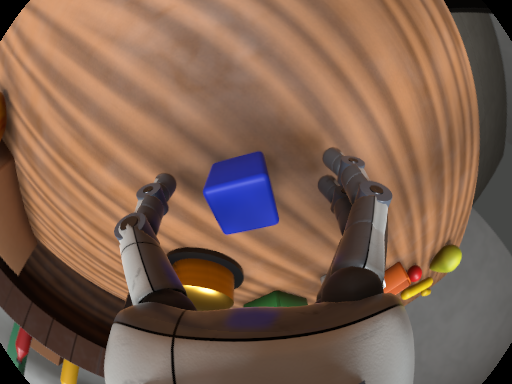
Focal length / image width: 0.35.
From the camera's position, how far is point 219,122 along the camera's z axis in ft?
0.424

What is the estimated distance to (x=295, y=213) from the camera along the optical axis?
0.606 ft

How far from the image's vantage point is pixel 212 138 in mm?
136

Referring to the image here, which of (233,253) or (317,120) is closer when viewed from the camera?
(317,120)

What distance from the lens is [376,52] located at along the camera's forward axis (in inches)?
3.70

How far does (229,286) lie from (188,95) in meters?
0.217

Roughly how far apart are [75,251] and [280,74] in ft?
1.566

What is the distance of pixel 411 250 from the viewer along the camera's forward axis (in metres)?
0.275

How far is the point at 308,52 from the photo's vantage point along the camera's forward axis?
0.100 m

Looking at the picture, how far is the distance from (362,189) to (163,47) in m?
0.160

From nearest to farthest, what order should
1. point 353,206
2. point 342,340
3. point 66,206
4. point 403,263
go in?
point 342,340 < point 353,206 < point 66,206 < point 403,263

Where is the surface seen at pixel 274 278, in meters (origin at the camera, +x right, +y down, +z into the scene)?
(0.029, 0.138, 0.261)

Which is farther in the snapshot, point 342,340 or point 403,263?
point 403,263

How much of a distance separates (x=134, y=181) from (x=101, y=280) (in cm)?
38.6

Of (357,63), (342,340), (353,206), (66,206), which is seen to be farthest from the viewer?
(66,206)

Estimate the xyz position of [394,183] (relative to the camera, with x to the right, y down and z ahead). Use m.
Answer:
(0.167, -0.010, 0.170)

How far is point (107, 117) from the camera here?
11.3cm

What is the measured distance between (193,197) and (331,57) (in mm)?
174

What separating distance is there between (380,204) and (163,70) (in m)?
0.161

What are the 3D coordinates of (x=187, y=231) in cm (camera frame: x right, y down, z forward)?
(-7.9, 4.6, 19.3)

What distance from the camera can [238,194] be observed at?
0.371ft

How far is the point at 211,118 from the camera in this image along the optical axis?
12.7cm
